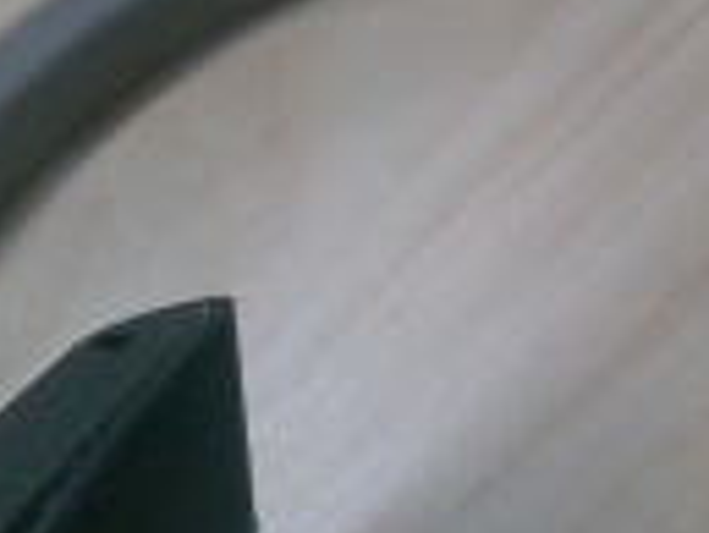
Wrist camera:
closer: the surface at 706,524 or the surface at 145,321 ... the surface at 145,321
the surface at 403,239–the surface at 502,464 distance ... 32 millimeters
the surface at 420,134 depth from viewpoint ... 161 millimeters
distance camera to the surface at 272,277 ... 156 millimeters
